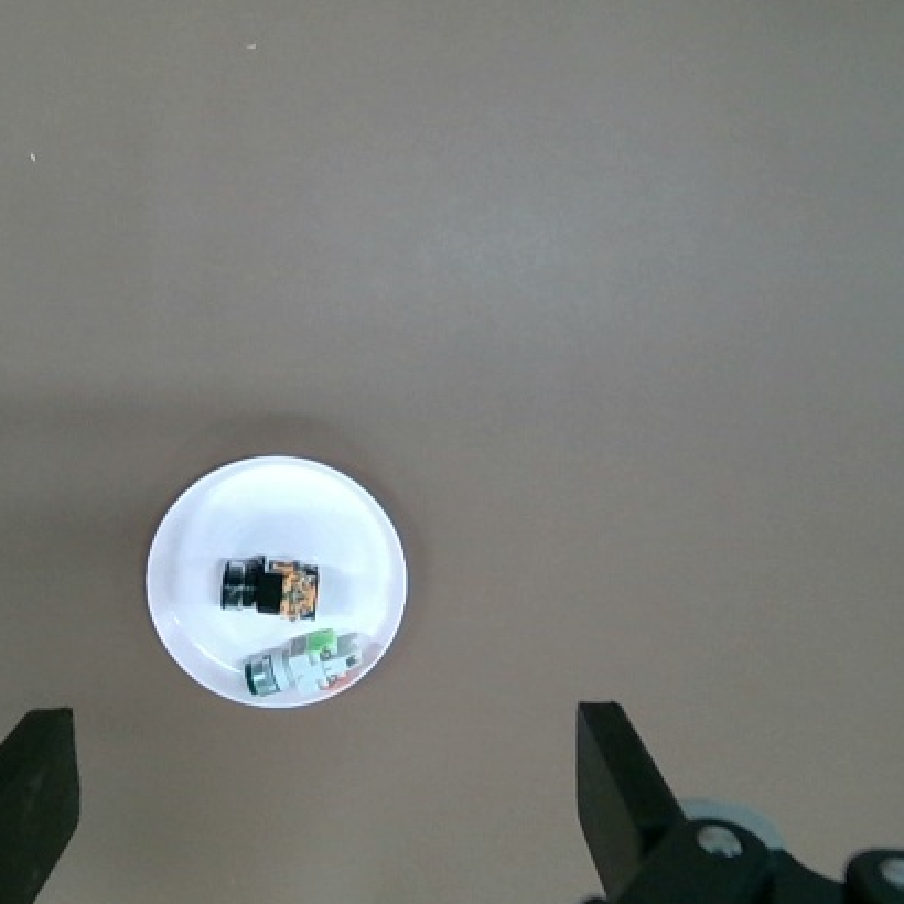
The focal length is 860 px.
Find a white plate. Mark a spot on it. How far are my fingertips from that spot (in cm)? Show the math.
Where the fingertips would meet: pixel (325, 722), depth ≈ 16.4 cm
White plate: pixel (272, 506), depth ≈ 61.3 cm
Forward = object depth - fingertip depth = 61.3 - 16.4 = 44.9 cm
Right of the fingertips ≈ -6.8 cm
Down from the fingertips ≈ 0.8 cm
Straight-line distance = √(forward² + right² + down²) = √(44.9² + (-6.8)² + 0.8²) = 45.4 cm
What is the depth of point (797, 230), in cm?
60.5
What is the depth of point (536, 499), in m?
0.621
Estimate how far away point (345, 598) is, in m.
0.623
